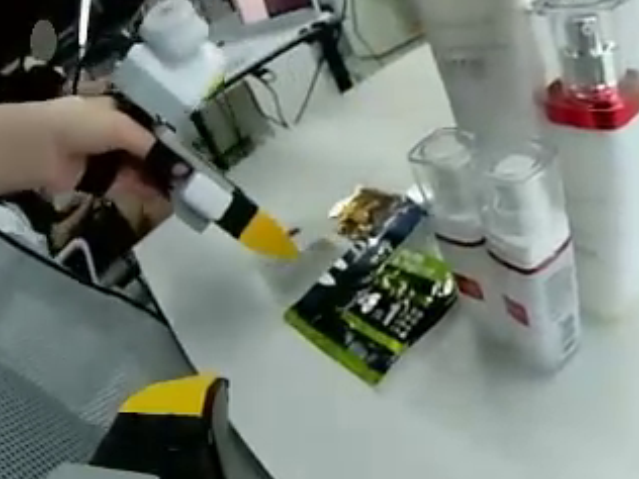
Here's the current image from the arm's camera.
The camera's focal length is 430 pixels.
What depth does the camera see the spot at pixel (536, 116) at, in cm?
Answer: Looks like 15.1 cm.
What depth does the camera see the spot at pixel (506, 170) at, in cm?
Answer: Looks like 13.4 cm.
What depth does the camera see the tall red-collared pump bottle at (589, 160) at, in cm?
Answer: Looks like 13.7 cm.
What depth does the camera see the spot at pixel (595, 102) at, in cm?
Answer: Looks like 12.5 cm.
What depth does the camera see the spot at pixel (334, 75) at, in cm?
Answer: Looks like 86.7 cm.
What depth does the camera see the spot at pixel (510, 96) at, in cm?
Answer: Looks like 15.4 cm.
